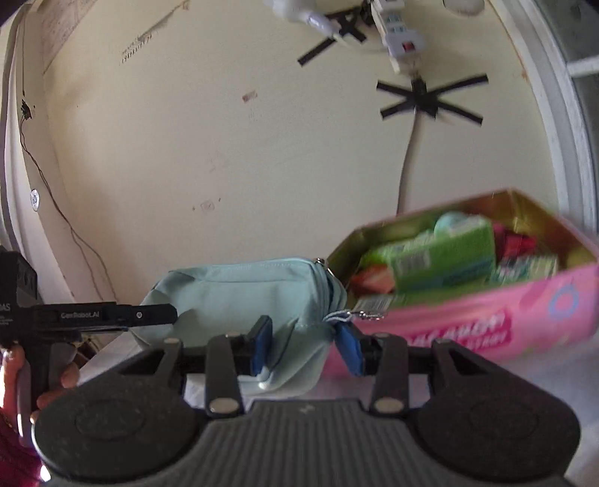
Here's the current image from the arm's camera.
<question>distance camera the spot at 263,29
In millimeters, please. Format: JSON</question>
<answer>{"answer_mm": 403}</answer>
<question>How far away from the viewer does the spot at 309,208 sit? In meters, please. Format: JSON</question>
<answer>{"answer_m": 0.525}</answer>
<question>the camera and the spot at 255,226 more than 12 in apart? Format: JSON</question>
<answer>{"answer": true}</answer>
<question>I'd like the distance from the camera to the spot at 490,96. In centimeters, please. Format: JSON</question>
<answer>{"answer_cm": 35.4}</answer>
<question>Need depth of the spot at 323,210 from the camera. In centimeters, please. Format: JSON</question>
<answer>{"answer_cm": 52.0}</answer>
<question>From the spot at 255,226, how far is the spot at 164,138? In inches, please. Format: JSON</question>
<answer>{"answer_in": 11.9}</answer>
